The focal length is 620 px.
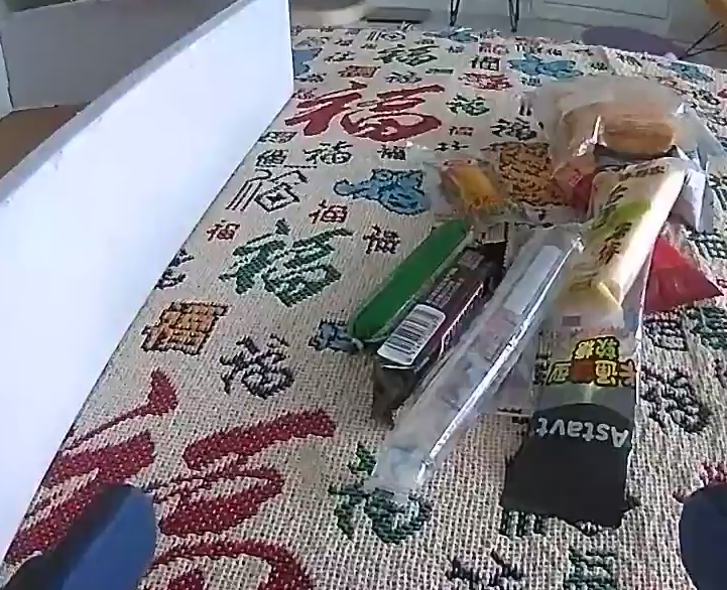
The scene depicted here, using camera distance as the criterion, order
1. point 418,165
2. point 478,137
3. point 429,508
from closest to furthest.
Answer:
point 429,508, point 418,165, point 478,137

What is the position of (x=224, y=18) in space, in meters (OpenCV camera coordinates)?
(-0.089, -0.172, 0.355)

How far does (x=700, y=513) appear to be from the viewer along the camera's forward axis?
9.0 centimetres

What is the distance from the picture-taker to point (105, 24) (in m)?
0.474

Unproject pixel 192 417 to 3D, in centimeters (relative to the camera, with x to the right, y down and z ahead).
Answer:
(-7.0, 4.9, 24.1)

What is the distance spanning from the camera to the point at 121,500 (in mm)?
94

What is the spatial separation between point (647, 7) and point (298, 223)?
9.066 ft

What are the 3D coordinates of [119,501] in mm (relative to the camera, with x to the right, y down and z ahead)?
(-41, 34, 94)

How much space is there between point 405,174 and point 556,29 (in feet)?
8.183

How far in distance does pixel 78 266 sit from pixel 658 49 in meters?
2.549

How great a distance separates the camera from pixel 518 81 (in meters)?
0.531

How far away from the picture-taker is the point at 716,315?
27.3 centimetres

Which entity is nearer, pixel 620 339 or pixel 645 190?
pixel 620 339

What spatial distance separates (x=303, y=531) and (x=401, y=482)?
3.8 cm

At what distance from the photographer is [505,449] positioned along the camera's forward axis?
0.225m

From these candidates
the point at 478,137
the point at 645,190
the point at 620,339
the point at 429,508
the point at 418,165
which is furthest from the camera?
the point at 478,137

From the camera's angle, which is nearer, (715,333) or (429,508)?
(429,508)

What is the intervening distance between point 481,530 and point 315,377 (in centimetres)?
9.6

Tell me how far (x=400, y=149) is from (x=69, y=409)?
0.277 meters

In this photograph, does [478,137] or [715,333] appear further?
[478,137]

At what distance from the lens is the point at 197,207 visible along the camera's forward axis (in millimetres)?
350

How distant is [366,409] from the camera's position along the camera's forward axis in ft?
0.802

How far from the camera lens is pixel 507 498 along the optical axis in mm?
207
